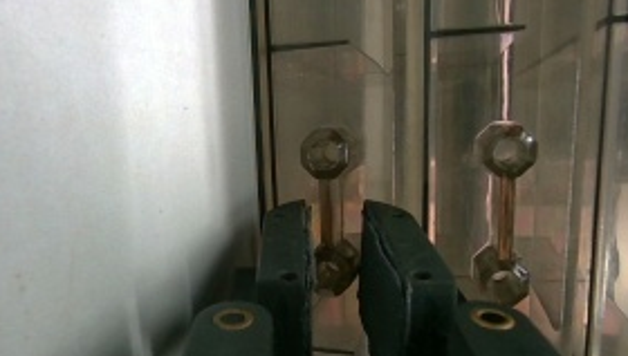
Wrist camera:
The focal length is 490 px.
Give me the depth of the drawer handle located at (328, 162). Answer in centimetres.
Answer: 9.3 cm
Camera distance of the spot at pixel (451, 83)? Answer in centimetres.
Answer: 10.1 cm
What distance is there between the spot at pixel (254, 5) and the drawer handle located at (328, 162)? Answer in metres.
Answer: 0.041 m
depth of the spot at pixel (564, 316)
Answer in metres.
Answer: 0.090 m
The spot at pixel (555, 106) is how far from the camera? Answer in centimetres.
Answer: 9.8 cm
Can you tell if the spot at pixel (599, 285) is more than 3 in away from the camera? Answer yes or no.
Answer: Yes
